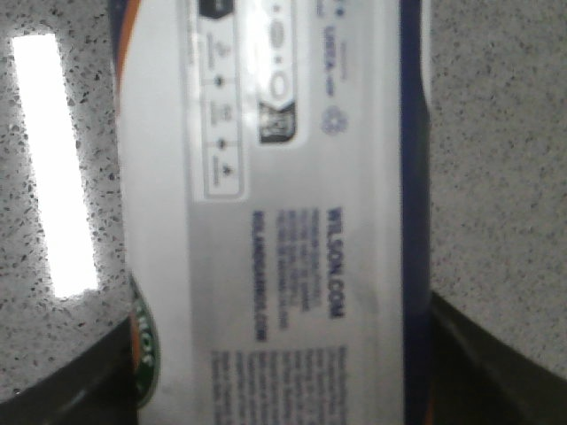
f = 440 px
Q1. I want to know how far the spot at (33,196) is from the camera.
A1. Looks like 18.9 cm.

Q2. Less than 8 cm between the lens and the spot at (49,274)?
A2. no

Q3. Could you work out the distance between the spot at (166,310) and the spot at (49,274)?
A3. About 14.7 cm apart.

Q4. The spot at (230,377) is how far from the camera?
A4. That's 6.8 cm.

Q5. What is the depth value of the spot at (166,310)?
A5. The depth is 6.8 cm.

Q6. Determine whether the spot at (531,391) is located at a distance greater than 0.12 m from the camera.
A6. no

